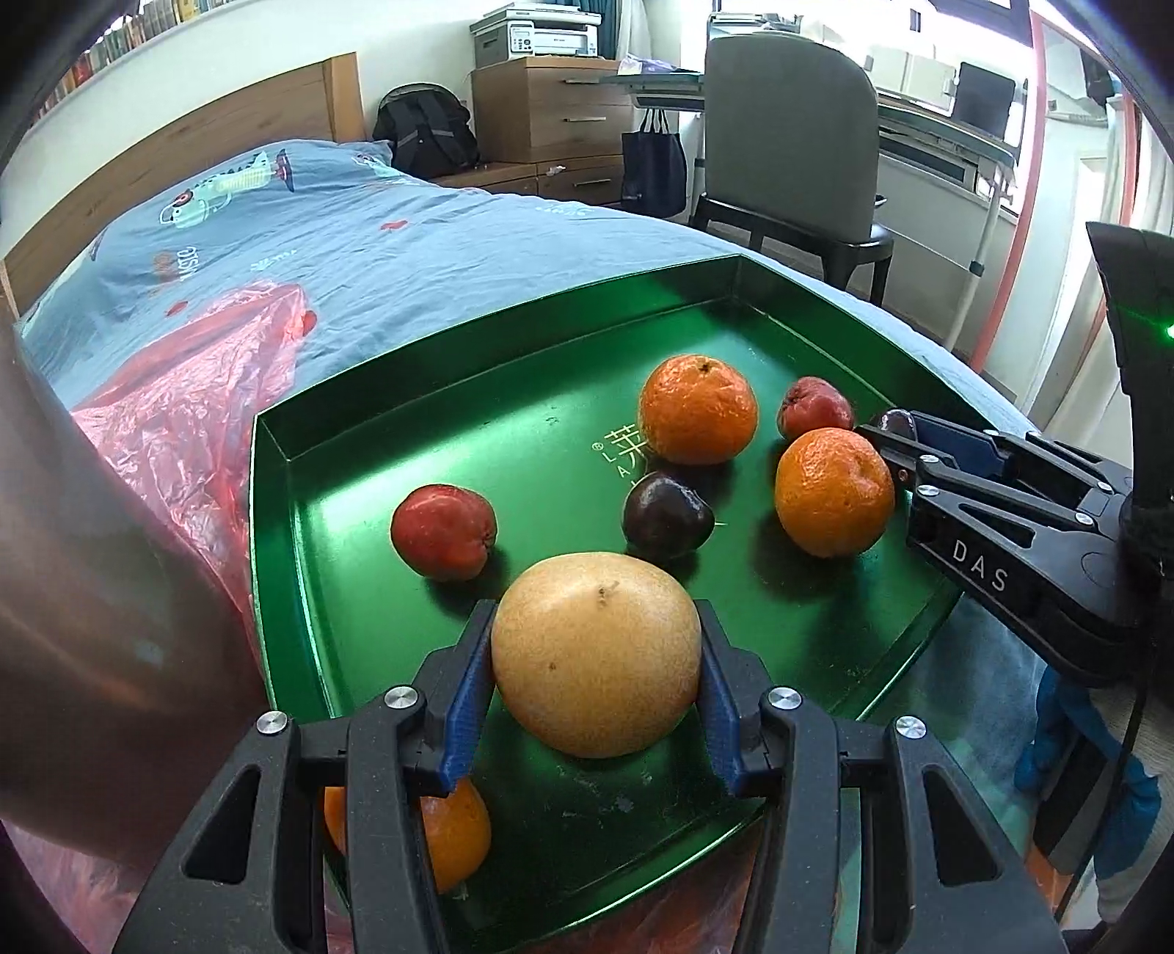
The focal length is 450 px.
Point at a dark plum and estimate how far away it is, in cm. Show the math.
Location: (666, 514)
Opposite edges: (627, 497), (700, 546)
Size in pixels = sqrt((700 - 627)**2 + (546 - 497)**2) = 88 px
Real size ~ 2.8 cm
Distance from the camera = focal length * real size / size in pixels = 450 * 2.8 / 88 = 14.3 cm
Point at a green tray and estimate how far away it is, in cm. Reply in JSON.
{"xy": [513, 344], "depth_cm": 22.0}
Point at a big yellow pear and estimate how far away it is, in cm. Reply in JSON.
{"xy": [594, 652], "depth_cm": 8.9}
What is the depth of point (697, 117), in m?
1.225
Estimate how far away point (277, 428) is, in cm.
17.4
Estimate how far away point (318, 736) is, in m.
0.068
